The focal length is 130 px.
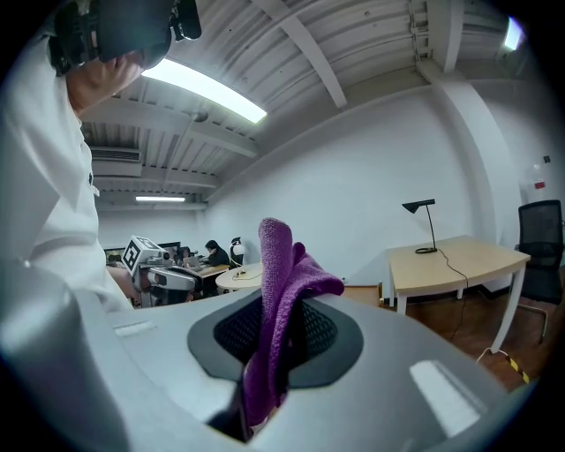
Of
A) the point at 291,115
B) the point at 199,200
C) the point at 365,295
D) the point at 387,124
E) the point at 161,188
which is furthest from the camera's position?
the point at 199,200

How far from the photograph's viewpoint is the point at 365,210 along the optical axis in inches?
53.05

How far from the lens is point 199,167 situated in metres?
2.554

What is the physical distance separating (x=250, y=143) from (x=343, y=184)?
167.7 cm

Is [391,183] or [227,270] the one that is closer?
[391,183]

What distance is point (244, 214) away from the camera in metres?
2.564

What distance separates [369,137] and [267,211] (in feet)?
5.884

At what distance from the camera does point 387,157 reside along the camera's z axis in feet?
3.717

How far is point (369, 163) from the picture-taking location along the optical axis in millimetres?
1266

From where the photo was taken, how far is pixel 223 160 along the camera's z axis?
8.348ft

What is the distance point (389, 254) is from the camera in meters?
1.030

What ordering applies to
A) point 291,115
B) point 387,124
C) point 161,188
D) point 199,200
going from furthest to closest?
point 199,200 → point 161,188 → point 291,115 → point 387,124

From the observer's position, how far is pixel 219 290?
6.076ft

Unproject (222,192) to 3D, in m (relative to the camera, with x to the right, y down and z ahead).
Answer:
(-1.482, -0.762, 3.058)

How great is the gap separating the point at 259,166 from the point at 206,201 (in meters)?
2.515

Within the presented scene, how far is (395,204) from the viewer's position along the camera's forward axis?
113.5cm

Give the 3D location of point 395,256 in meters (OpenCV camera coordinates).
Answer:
(0.973, 0.282, 0.937)

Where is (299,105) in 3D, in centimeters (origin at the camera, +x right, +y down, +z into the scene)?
(23.0, -168.1, 151.6)

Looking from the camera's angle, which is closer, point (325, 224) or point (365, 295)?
point (365, 295)

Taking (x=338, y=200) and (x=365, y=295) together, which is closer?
(x=365, y=295)

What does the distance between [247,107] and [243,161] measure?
4.892 feet

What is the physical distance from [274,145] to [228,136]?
2.383ft

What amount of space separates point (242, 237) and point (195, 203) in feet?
7.136
